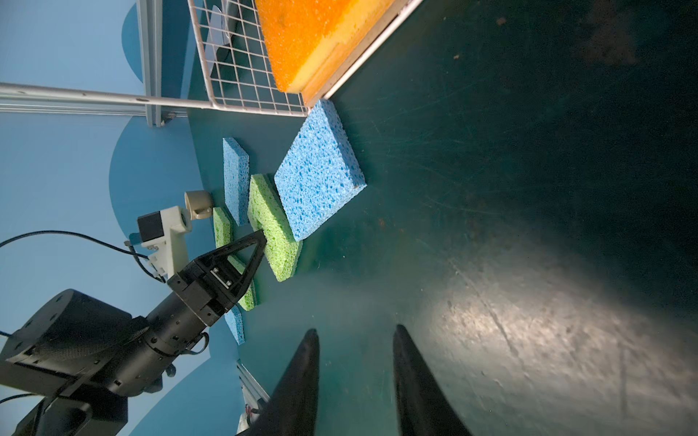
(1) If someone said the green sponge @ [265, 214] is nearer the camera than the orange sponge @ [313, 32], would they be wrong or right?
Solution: Wrong
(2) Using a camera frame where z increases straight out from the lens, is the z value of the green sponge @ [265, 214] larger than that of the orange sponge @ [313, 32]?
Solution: Yes
